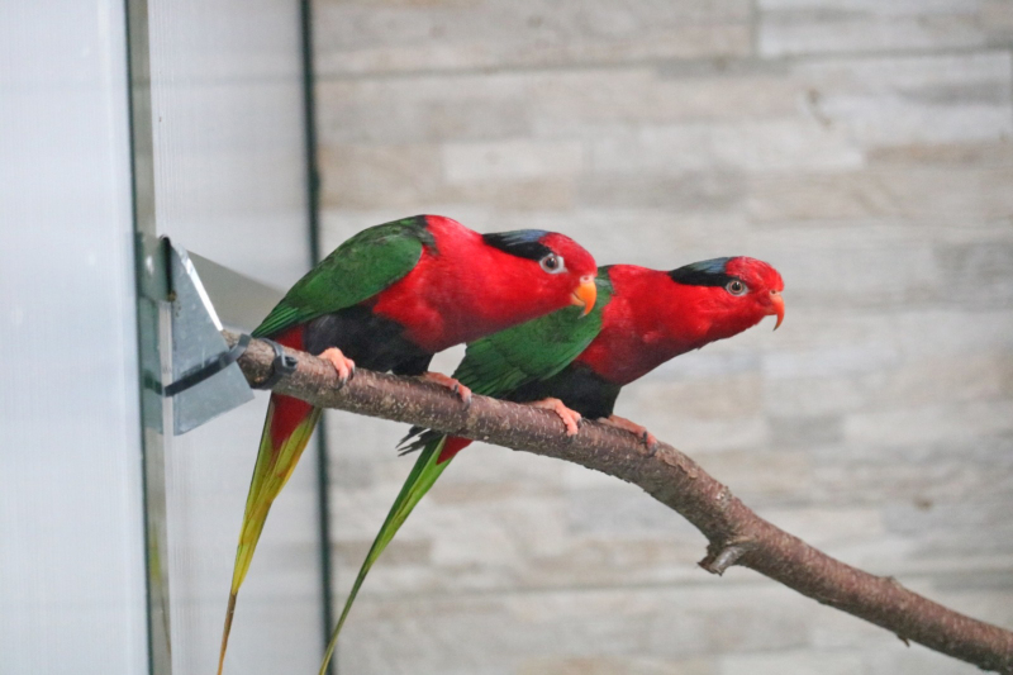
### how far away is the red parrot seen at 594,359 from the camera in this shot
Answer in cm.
63.5 cm

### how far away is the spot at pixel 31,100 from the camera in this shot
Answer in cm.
43.7 cm

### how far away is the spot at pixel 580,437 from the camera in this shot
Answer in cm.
59.9 cm

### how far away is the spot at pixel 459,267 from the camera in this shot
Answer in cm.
52.1 cm

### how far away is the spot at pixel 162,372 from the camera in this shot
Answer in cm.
46.5 cm

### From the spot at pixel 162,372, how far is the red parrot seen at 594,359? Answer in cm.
24.3 cm

